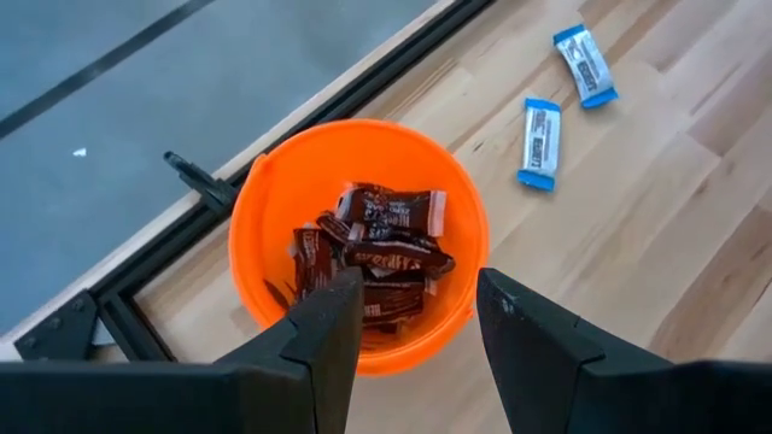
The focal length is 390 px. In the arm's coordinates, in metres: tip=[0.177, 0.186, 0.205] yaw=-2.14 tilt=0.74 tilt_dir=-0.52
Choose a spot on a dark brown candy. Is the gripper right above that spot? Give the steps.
Dark brown candy: pixel (395, 254)
Where the gripper would land: (416, 332)
Gap right in the picture ≈ -0.013 m
Gap up in the picture ≈ 0.055 m
Picture right, in the arm's axes = (cos(yaw), sin(yaw)) = (cos(-2.14), sin(-2.14)) = (-0.539, -0.842)
Picture up, in the arm's axes = (-sin(yaw), cos(yaw)) = (0.842, -0.539)
Move = gap right · picture right + gap up · picture up = -0.013 · (-0.539, -0.842) + 0.055 · (0.842, -0.539) = (0.053, -0.019) m
Goal = tip + move = (0.177, 0.186) + (0.053, -0.019) = (0.230, 0.167) m
Length of the move = √(0.053² + (-0.019)²) = 0.056 m
Lined up (within 0.02 m)? 0.056 ≥ 0.02, so no
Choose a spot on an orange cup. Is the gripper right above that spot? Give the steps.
Orange cup: pixel (357, 150)
Where the gripper would land: (416, 332)
Gap right in the picture ≈ -0.036 m
Gap up in the picture ≈ 0.122 m
Picture right, in the arm's axes = (cos(yaw), sin(yaw)) = (cos(-2.14), sin(-2.14)) = (-0.539, -0.842)
Picture up, in the arm's axes = (-sin(yaw), cos(yaw)) = (0.842, -0.539)
Move = gap right · picture right + gap up · picture up = -0.036 · (-0.539, -0.842) + 0.122 · (0.842, -0.539) = (0.122, -0.035) m
Goal = tip + move = (0.177, 0.186) + (0.122, -0.035) = (0.299, 0.151) m
Length of the move = √(0.122² + (-0.035)²) = 0.127 m
Lined up (within 0.02 m)? 0.127 ≥ 0.02, so no
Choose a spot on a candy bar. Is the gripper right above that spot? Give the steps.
Candy bar: pixel (574, 42)
Where the gripper would land: (416, 332)
Gap right in the picture ≈ 0.167 m
Gap up in the picture ≈ 0.288 m
Picture right, in the arm's axes = (cos(yaw), sin(yaw)) = (cos(-2.14), sin(-2.14)) = (-0.539, -0.842)
Picture up, in the arm's axes = (-sin(yaw), cos(yaw)) = (0.842, -0.539)
Move = gap right · picture right + gap up · picture up = 0.167 · (-0.539, -0.842) + 0.288 · (0.842, -0.539) = (0.152, -0.296) m
Goal = tip + move = (0.177, 0.186) + (0.152, -0.296) = (0.329, -0.110) m
Length of the move = √(0.152² + (-0.296)²) = 0.333 m
Lined up (within 0.02 m)? 0.333 ≥ 0.02, so no
